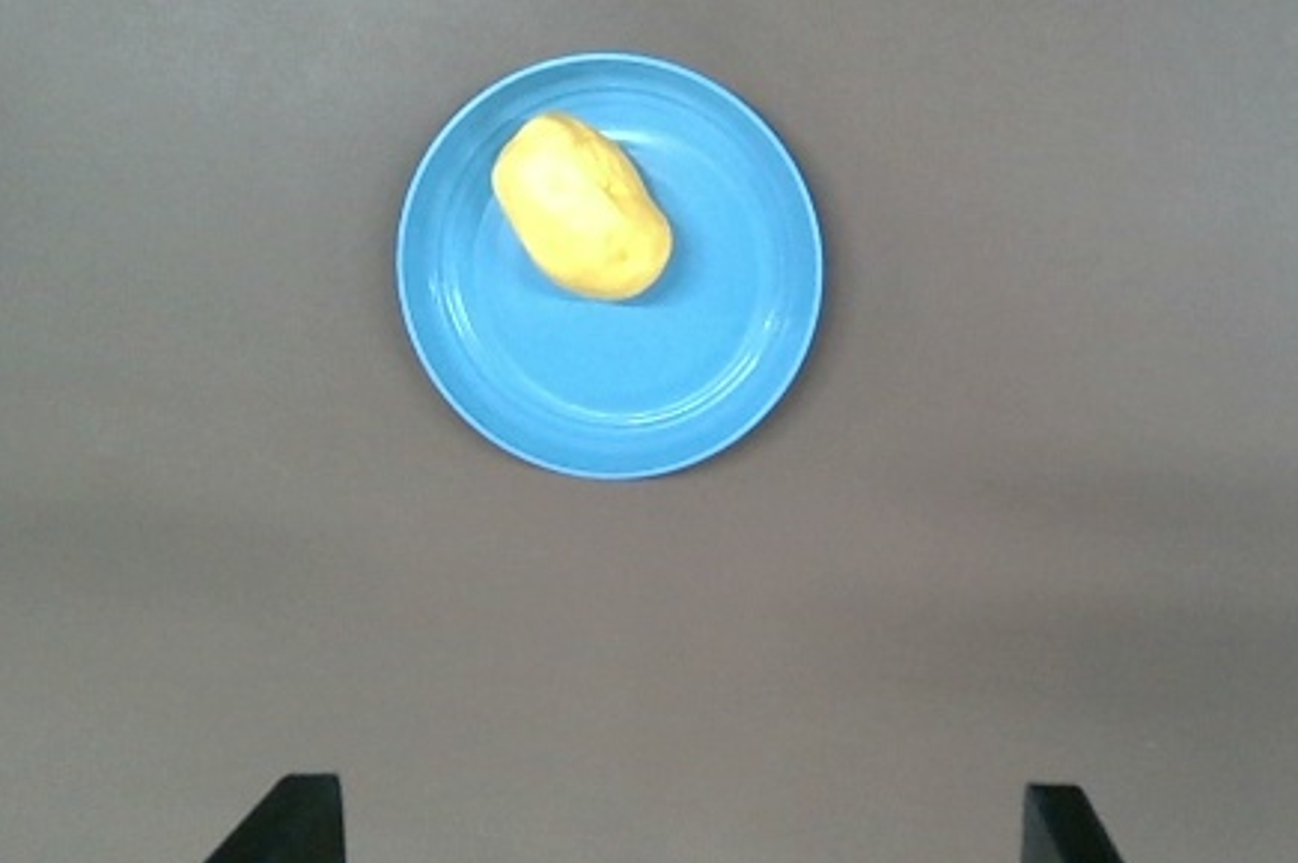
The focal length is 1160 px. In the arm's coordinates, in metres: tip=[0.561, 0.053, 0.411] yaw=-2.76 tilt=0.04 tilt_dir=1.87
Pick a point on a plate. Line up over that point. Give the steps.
Plate: pixel (704, 355)
Where the gripper would land: (741, 384)
Error right in the picture ≈ -0.018 m
Error up in the picture ≈ 0.014 m
Picture right, in the arm's axes = (cos(yaw), sin(yaw)) = (cos(-2.76), sin(-2.76)) = (-0.928, -0.372)
Picture up, in the arm's axes = (-sin(yaw), cos(yaw)) = (0.372, -0.928)
Move = error right × picture right + error up × picture up = -0.018 × (-0.928, -0.372) + 0.014 × (0.372, -0.928) = (0.022, -0.006) m
New position = tip + move = (0.561, 0.053) + (0.022, -0.006) = (0.583, 0.047) m
Length of the move = √(0.022² + (-0.006)²) = 0.023 m
Lined up before the move (within 0.02 m)? 0.023 ≥ 0.02, so no
